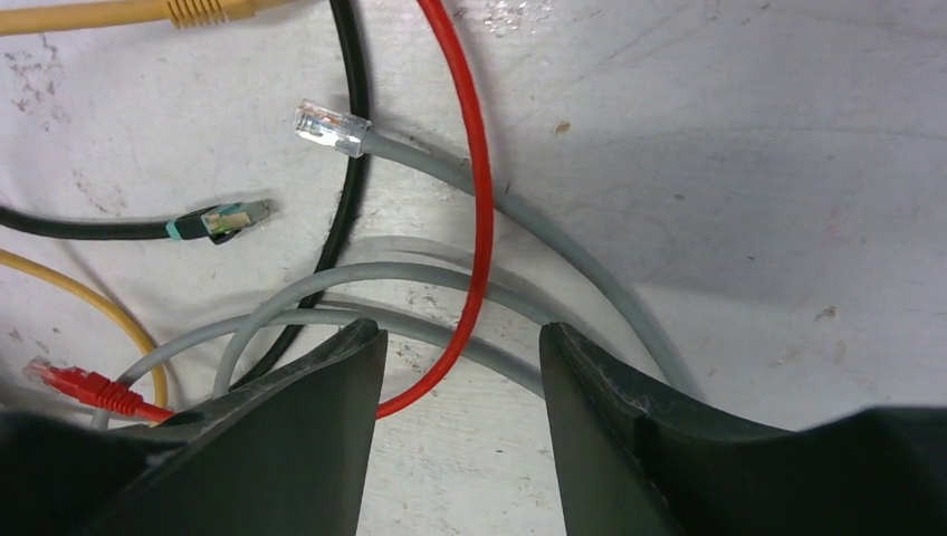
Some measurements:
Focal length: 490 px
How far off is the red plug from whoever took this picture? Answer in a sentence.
Its depth is about 8.4 inches.
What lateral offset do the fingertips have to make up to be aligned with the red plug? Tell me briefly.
From here, 6.5 inches left.
